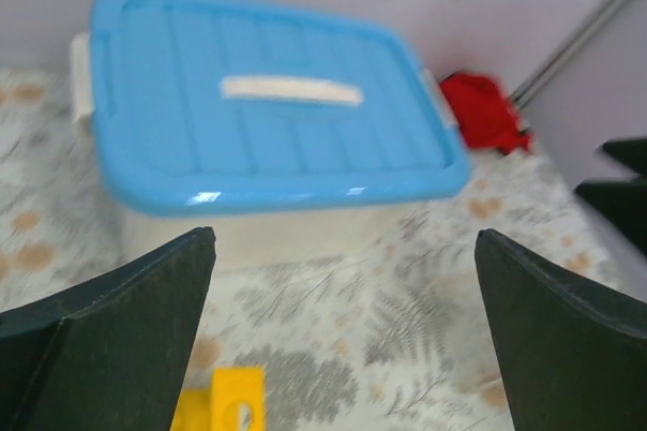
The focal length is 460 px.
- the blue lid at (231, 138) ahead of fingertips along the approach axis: 16.8 centimeters
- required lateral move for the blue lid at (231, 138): Left
